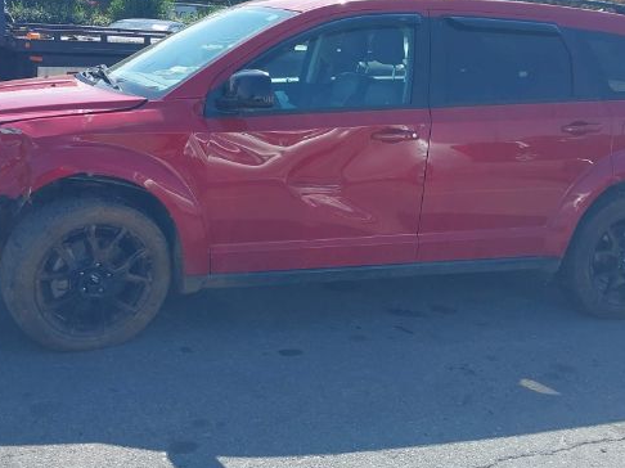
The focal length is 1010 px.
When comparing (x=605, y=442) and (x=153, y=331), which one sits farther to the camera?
(x=153, y=331)

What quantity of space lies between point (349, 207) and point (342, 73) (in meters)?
0.76

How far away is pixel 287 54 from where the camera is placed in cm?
559

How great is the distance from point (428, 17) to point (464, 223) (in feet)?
4.02

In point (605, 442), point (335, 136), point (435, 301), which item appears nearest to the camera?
point (605, 442)

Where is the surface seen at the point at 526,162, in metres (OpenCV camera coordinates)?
(1.27, -0.42, 5.96)

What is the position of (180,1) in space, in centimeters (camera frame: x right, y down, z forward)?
(-523, -921, 3964)

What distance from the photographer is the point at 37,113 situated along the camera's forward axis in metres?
5.12

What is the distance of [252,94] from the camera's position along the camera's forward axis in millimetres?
5140

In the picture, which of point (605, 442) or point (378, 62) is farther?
point (378, 62)

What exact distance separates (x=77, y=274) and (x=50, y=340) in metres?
0.35

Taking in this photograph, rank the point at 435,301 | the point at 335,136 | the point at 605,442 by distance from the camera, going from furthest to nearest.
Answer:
the point at 435,301
the point at 335,136
the point at 605,442

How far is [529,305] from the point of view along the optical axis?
21.9 ft

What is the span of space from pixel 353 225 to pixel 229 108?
0.96m

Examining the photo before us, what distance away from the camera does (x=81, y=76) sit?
6.27 m

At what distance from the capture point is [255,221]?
543 cm

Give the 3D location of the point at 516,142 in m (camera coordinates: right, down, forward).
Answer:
(1.20, -0.54, 5.91)

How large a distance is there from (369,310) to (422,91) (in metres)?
1.43

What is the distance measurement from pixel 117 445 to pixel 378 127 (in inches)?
90.0

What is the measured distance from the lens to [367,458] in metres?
4.32

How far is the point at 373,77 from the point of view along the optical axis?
5.70m

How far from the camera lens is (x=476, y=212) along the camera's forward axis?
19.4ft

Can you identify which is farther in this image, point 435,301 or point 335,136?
point 435,301
